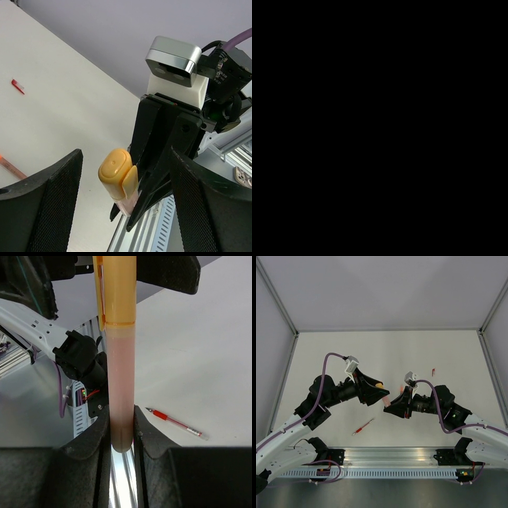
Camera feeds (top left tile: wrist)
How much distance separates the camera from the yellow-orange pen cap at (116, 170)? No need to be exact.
118 mm.
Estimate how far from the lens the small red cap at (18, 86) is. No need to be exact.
531 mm.
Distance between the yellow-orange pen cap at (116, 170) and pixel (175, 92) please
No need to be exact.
119 mm.
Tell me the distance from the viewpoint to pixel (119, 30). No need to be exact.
726 mm.
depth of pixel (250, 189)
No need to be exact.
77 mm.
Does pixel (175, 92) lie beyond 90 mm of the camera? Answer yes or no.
Yes.
